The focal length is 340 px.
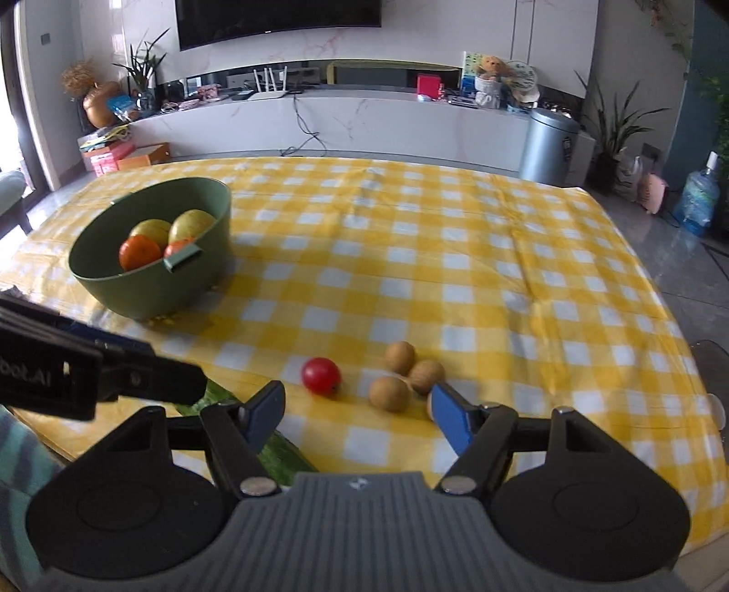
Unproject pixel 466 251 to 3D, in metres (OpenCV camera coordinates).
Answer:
(0.127, -0.066, 0.387)

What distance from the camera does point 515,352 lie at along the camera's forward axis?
0.281 m

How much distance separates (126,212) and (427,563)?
0.464 m

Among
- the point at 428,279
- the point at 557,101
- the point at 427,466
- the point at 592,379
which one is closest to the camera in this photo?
the point at 427,466

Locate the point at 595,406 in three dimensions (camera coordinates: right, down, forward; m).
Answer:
(0.204, 0.086, 0.235)

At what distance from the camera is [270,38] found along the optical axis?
146.3cm

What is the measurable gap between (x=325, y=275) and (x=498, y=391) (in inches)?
8.06

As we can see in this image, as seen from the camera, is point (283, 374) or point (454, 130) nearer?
point (283, 374)

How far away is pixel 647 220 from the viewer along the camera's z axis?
139.6 centimetres

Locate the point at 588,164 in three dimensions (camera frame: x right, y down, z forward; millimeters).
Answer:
(1253, -781, 1440)

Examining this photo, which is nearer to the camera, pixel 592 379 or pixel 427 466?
pixel 427 466

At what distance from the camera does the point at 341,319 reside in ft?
1.025

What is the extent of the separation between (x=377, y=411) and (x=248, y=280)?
19.7 centimetres

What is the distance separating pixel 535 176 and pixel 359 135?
913mm

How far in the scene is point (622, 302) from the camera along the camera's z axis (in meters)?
0.329

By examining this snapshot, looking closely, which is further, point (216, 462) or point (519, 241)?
point (519, 241)

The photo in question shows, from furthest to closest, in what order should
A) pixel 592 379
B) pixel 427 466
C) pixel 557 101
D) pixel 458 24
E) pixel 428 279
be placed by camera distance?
1. pixel 557 101
2. pixel 458 24
3. pixel 428 279
4. pixel 592 379
5. pixel 427 466

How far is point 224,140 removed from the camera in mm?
1712

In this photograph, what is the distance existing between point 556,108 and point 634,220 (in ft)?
2.477

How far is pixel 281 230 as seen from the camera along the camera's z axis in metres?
0.418

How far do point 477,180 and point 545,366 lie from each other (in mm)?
382

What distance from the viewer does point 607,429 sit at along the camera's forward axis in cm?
21.5

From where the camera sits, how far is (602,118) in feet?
4.326
